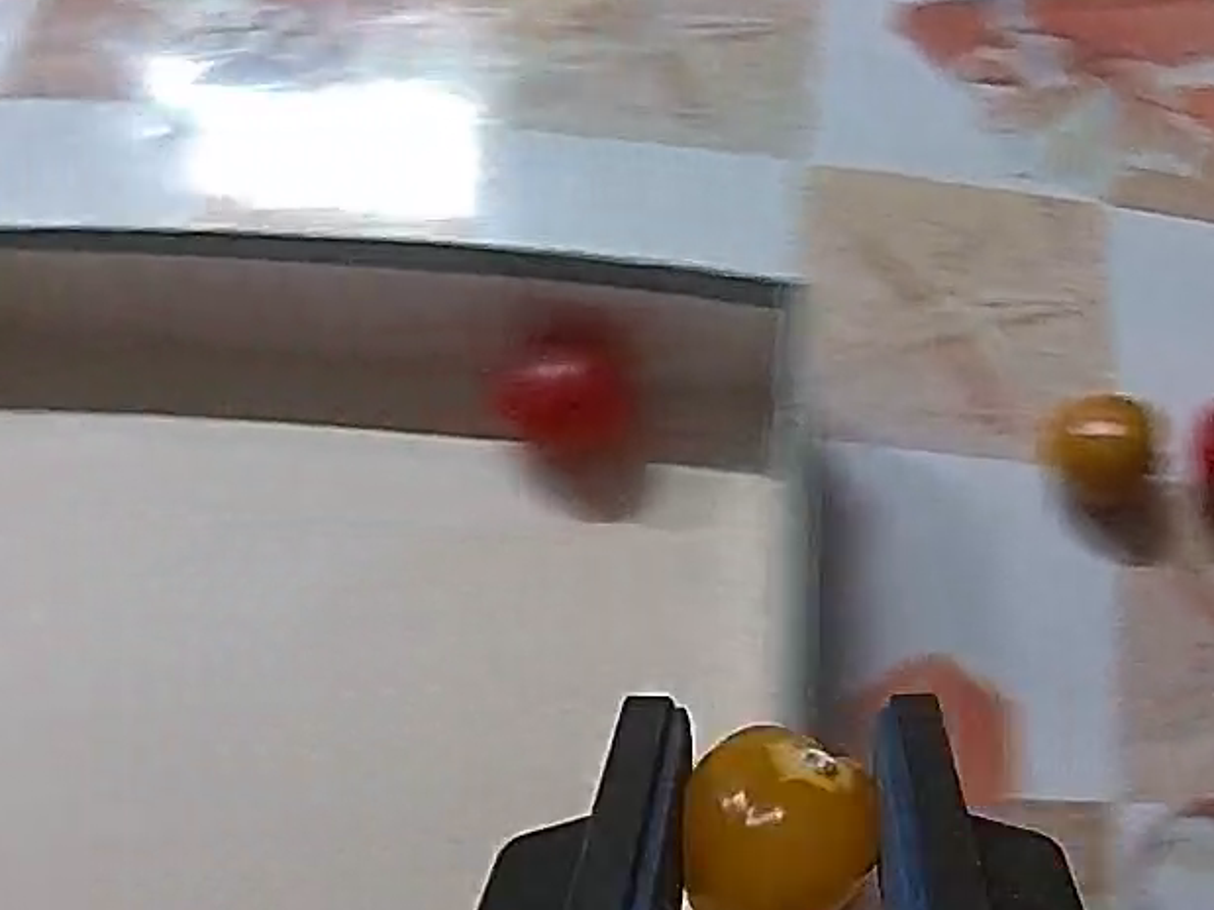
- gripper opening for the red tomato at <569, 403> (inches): 0.9
